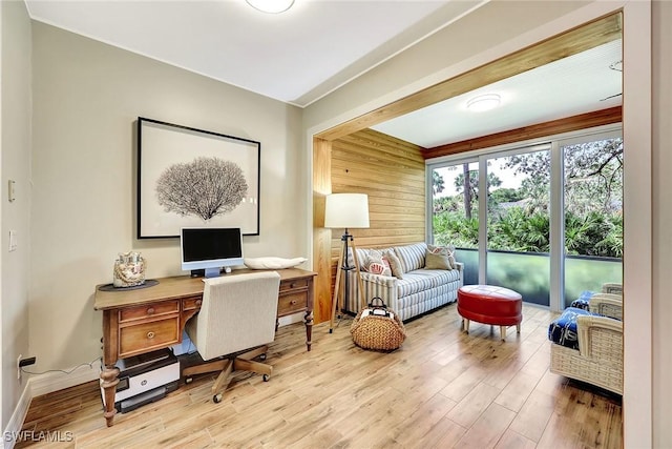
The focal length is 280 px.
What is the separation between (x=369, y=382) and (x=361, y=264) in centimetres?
168

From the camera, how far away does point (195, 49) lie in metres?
2.31

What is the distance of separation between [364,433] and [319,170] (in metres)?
2.60

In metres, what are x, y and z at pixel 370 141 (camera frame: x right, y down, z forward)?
(0.52, -1.27, 4.25)

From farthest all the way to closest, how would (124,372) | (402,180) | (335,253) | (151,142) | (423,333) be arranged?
(402,180) > (335,253) > (423,333) > (151,142) > (124,372)

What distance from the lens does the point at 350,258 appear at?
3.74 meters

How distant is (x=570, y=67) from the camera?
2.56 meters

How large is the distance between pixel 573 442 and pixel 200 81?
3.86 metres

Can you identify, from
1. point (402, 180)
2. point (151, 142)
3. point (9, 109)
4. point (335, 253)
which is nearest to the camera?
point (9, 109)

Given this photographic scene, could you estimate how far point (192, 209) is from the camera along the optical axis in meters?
2.57

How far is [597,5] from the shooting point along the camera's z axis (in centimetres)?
140

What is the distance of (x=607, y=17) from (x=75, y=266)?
3646 millimetres

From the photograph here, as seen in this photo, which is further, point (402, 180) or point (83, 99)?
point (402, 180)

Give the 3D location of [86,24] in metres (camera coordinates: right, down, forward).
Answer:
(-1.82, -1.45, 2.02)

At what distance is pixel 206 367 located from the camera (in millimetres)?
2135

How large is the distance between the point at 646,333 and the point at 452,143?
4.22 meters

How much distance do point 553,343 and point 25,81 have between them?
418cm

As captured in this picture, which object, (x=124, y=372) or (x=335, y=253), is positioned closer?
(x=124, y=372)

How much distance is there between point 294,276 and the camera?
253 cm

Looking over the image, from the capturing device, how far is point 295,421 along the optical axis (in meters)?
1.72

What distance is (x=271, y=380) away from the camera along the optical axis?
2168 mm

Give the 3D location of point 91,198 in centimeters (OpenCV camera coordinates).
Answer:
(-188, -20, 213)

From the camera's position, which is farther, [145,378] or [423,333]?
[423,333]
